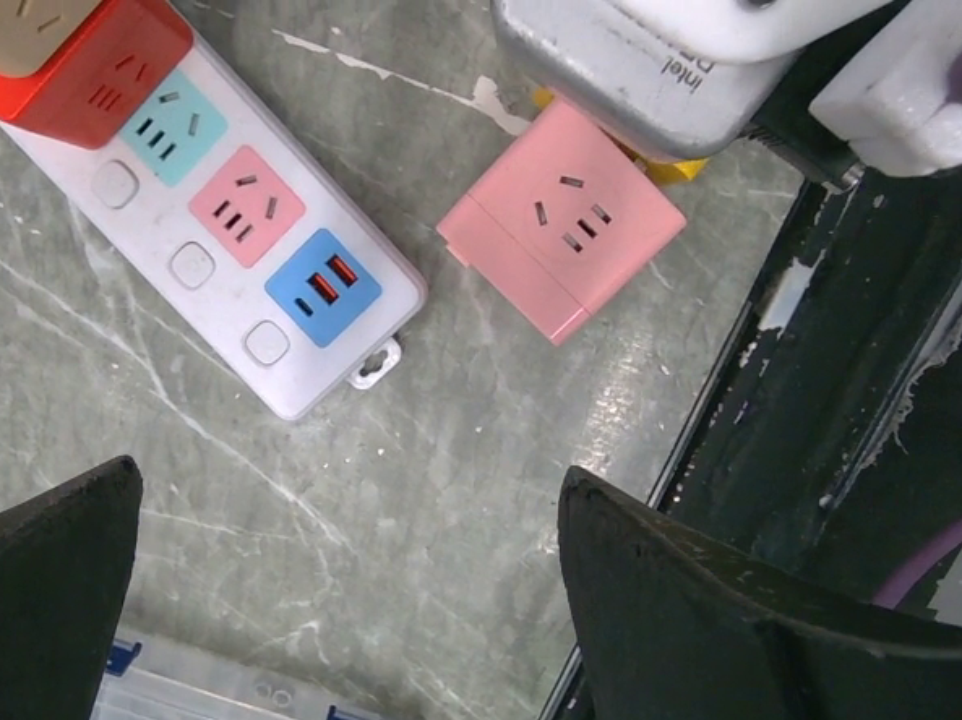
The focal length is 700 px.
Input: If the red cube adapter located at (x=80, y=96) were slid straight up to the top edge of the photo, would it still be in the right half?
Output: No.
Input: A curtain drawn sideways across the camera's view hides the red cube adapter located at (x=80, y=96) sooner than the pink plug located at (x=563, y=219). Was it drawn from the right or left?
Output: Left.
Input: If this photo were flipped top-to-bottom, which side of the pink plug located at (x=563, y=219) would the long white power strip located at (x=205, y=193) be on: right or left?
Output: Left.
